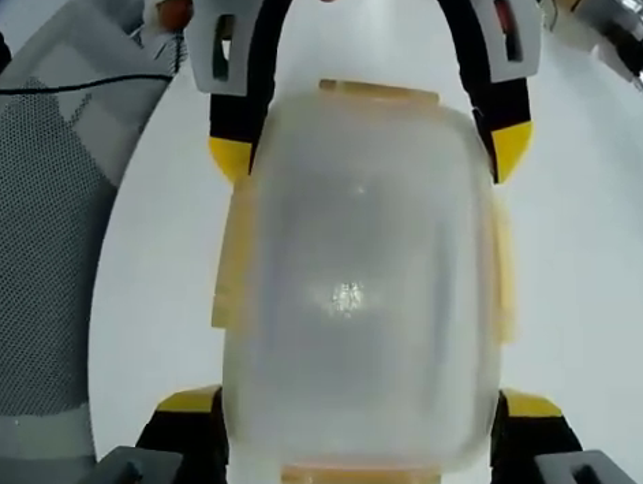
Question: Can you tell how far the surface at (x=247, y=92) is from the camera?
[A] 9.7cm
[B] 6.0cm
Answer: [A]

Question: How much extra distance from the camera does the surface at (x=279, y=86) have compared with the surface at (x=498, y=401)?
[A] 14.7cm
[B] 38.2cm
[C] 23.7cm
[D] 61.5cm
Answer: [A]

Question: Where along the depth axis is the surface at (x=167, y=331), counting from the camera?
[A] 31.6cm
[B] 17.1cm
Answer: [B]

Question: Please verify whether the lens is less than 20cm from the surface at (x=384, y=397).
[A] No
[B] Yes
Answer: [B]

